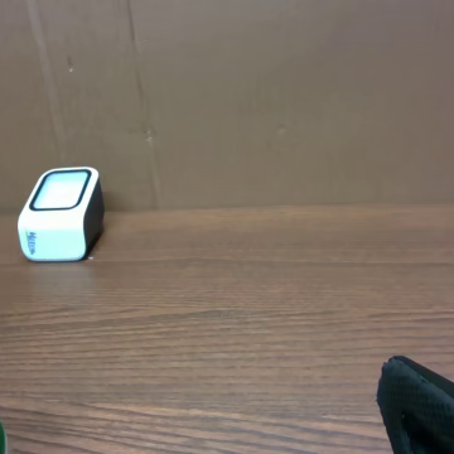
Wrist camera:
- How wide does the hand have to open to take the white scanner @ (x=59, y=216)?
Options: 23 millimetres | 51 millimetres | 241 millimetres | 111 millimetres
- 111 millimetres
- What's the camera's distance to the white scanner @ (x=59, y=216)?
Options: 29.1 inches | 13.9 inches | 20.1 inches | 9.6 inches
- 20.1 inches
